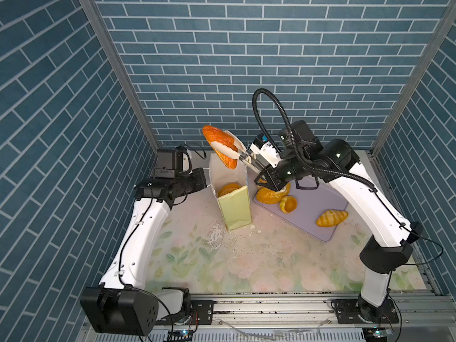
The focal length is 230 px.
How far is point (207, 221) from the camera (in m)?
0.981
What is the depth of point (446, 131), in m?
0.799
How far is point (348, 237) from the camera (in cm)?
93.3
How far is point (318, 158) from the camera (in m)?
0.457
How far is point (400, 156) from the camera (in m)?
1.068
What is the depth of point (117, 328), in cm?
40.7
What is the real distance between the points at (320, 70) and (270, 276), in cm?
84.1
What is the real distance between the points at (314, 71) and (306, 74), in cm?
3.6
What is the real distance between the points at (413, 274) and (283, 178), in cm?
68.0
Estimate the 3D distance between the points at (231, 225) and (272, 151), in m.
0.461
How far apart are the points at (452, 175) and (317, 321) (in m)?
0.672
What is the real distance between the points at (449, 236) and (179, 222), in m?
1.021
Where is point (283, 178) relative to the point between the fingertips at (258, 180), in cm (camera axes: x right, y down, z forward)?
6.2, -0.7, -9.5
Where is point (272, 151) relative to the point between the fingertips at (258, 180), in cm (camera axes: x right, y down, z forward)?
3.4, -7.8, -9.0
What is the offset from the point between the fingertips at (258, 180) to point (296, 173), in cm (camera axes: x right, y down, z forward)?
9.0, -2.0, -12.7
